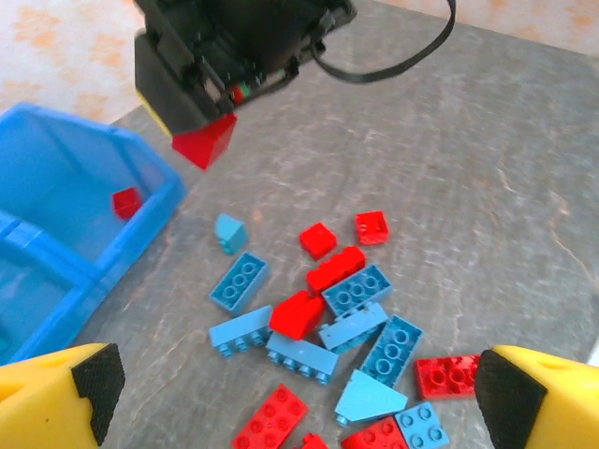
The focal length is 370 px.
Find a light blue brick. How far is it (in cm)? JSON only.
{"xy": [241, 281], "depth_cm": 39.8}
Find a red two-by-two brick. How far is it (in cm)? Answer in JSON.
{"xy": [273, 423], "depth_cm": 30.9}
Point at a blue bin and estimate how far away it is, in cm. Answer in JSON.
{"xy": [44, 294], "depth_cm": 42.3}
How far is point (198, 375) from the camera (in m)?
0.356
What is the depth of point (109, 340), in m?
0.387
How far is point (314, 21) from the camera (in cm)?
17.4
